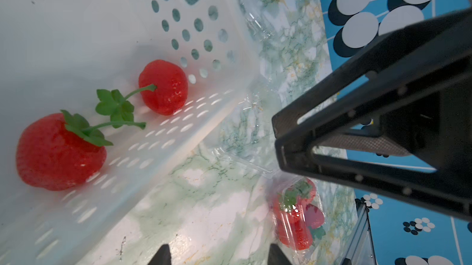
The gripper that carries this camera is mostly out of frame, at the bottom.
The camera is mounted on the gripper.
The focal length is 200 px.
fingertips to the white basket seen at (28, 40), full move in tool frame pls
left: 113 mm / up: 85 mm / forward: 72 mm
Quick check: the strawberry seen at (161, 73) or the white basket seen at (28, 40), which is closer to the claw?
strawberry
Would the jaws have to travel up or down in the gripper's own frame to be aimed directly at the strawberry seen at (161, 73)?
up
